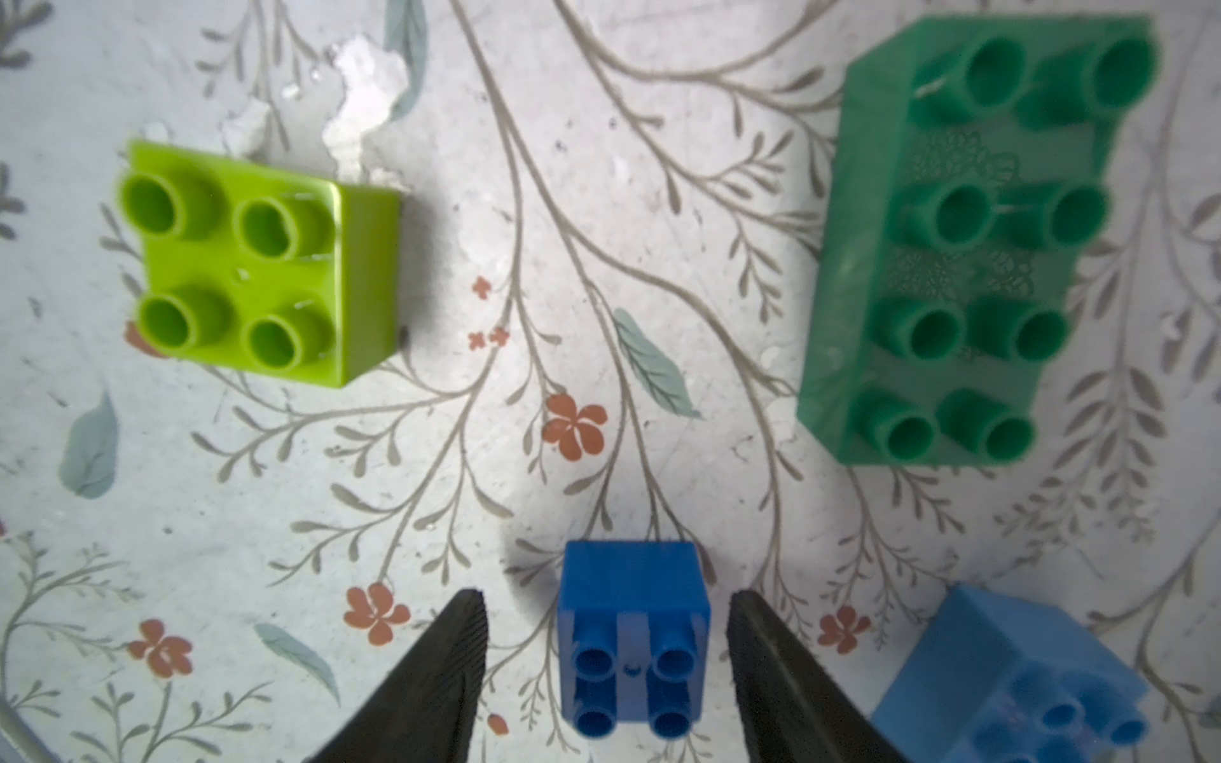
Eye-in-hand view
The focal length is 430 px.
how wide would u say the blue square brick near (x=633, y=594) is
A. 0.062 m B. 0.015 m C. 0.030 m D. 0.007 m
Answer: C
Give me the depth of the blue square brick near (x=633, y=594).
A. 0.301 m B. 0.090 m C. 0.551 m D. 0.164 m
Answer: B
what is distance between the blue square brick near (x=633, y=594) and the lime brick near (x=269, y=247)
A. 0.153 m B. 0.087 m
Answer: B
